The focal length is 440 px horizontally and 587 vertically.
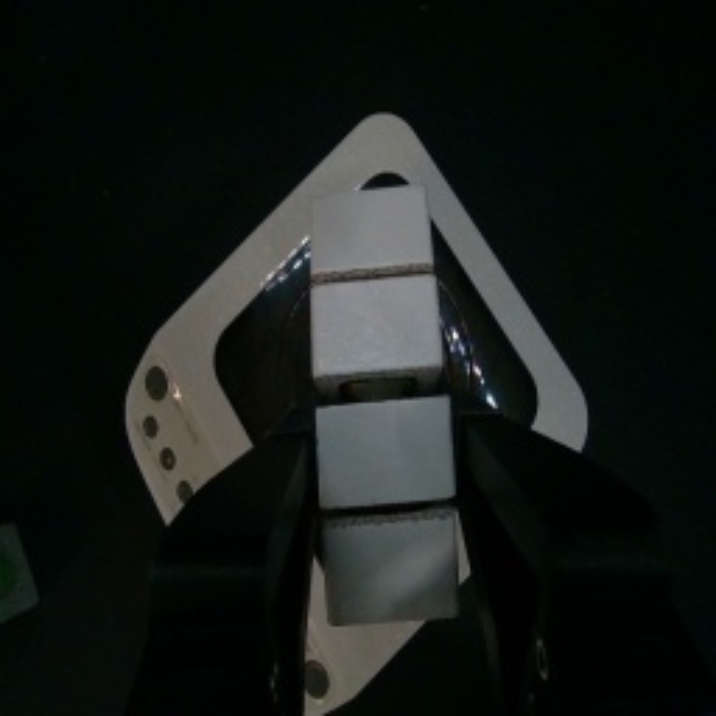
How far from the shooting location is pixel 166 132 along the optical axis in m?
0.251

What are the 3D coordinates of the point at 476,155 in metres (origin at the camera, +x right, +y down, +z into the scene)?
(0.064, -0.082, 0.239)

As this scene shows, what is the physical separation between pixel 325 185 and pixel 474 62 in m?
0.110

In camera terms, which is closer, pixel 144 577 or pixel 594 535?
pixel 594 535

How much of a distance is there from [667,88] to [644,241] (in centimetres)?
6.9

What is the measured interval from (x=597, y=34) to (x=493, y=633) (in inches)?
10.01

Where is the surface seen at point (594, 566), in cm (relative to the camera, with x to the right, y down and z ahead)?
(3.8, 2.6, 7.2)

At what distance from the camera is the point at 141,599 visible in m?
0.219

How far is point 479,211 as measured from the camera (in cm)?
23.5

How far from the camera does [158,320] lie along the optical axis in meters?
0.238

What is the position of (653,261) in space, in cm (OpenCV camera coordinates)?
(15.3, -3.7, 22.7)

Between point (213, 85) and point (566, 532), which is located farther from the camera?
point (213, 85)

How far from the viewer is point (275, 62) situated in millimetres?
253

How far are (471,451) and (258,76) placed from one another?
0.717 feet

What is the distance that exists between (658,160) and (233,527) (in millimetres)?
261

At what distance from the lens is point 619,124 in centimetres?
23.7

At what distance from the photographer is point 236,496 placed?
8.6 cm

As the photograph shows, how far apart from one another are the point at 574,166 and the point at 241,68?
192 millimetres

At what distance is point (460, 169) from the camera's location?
0.239 meters

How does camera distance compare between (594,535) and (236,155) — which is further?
(236,155)

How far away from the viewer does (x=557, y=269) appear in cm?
22.8
